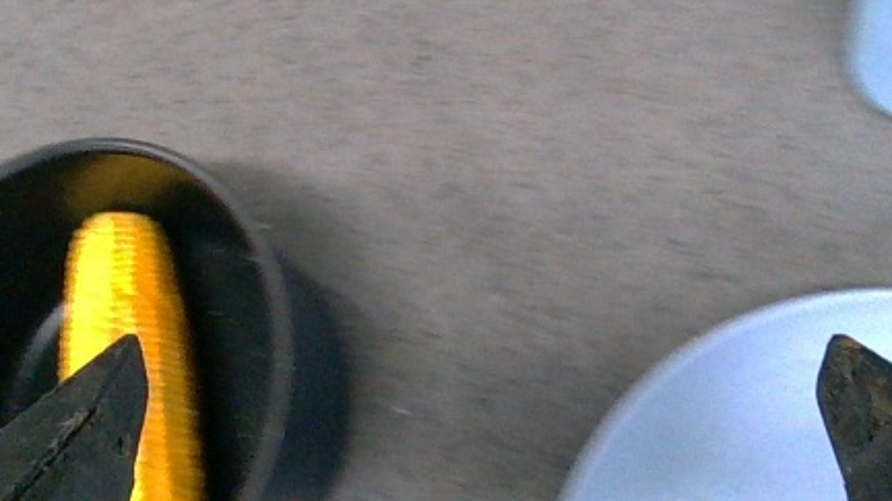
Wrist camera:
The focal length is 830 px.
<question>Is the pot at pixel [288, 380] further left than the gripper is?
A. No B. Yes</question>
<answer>B</answer>
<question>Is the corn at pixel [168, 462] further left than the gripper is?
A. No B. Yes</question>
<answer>B</answer>
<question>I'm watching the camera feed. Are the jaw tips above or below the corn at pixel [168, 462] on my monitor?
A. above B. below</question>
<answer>A</answer>
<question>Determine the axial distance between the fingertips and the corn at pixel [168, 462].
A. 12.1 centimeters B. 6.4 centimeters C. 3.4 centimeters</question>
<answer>A</answer>
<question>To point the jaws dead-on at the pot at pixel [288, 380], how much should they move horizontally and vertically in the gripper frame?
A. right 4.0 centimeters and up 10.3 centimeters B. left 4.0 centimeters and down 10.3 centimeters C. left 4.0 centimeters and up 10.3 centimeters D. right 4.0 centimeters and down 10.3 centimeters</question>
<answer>B</answer>
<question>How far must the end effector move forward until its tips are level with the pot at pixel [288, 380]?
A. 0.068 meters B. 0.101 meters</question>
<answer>B</answer>
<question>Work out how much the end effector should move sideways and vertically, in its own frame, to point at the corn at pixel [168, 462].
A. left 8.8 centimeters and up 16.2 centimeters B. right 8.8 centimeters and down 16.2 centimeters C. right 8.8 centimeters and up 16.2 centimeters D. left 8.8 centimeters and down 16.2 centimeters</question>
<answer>D</answer>
